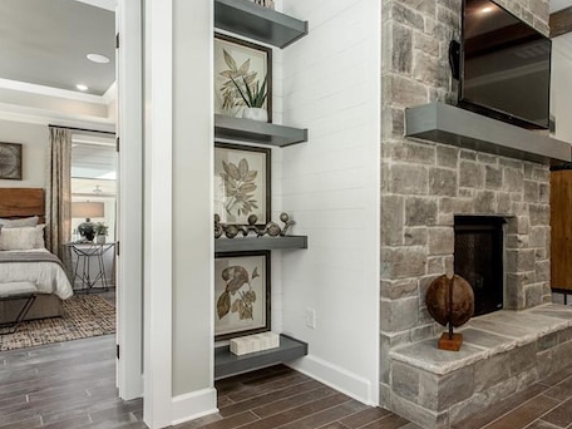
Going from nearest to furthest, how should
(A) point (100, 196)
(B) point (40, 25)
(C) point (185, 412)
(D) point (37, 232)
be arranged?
1. (C) point (185, 412)
2. (B) point (40, 25)
3. (D) point (37, 232)
4. (A) point (100, 196)

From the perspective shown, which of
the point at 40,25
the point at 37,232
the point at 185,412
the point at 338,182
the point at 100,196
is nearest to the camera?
the point at 185,412

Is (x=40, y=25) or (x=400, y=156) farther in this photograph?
(x=40, y=25)

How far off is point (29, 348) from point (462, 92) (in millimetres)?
3709

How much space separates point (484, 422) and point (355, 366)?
706 mm

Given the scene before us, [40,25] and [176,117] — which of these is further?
[40,25]

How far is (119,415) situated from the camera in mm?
2154

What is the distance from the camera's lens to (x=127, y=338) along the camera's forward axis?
7.81ft

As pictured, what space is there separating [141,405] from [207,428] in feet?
1.67

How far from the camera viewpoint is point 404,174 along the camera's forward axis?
2232 millimetres

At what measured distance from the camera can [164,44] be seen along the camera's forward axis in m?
2.06

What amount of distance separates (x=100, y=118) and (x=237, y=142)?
4.37 m

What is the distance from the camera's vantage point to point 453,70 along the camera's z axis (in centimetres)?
251

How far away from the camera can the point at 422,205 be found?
7.58 feet

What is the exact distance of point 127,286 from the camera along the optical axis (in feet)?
7.79

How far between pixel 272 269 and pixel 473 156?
1.57 metres

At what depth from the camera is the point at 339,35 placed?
8.34 feet

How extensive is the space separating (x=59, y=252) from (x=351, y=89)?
5439 millimetres

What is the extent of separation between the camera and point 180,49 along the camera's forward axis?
83.8 inches

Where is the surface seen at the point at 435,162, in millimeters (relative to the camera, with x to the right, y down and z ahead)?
(888, -306, 2406)

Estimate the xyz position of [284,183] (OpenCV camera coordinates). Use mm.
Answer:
(-9, -222, 3023)

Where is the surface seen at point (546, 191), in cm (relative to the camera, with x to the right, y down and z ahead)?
(213, -19, 329)
